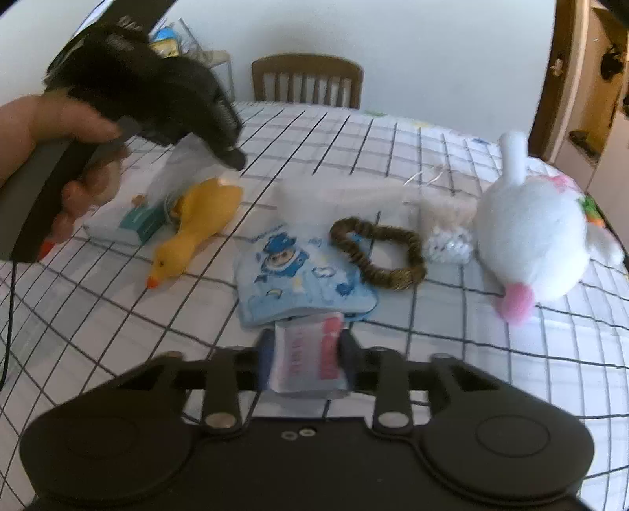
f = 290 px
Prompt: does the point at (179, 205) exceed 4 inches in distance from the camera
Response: yes

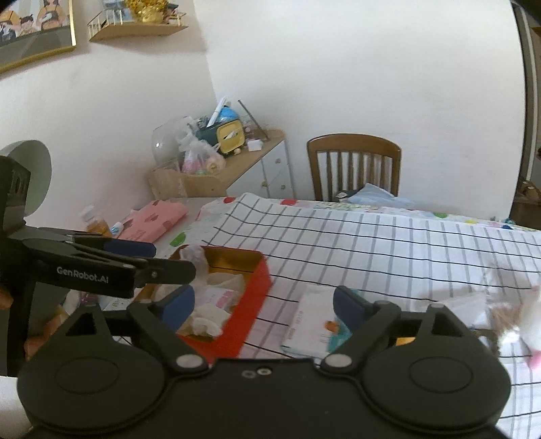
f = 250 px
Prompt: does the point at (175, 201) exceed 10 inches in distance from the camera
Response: yes

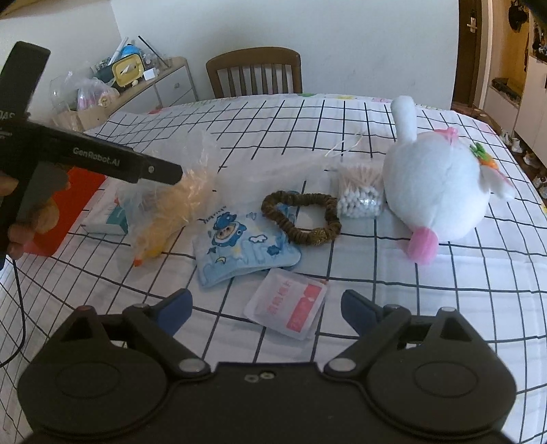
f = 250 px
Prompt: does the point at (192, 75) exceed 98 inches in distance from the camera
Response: no

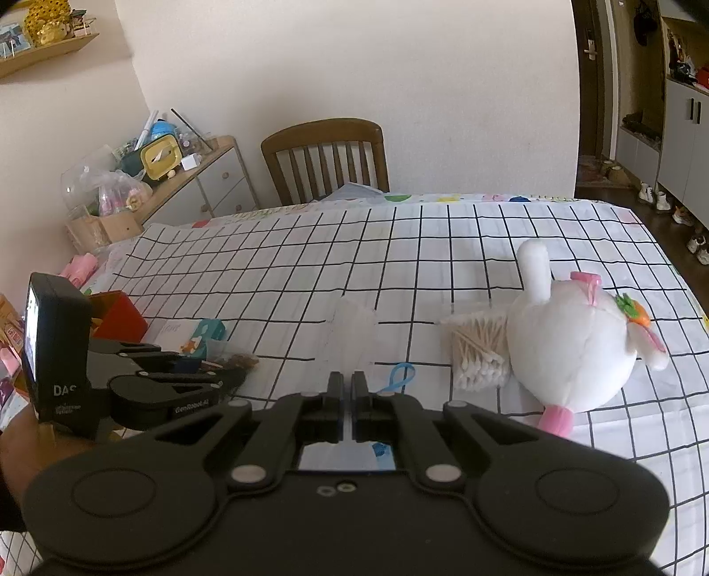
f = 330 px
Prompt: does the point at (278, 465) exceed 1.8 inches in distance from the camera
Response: yes

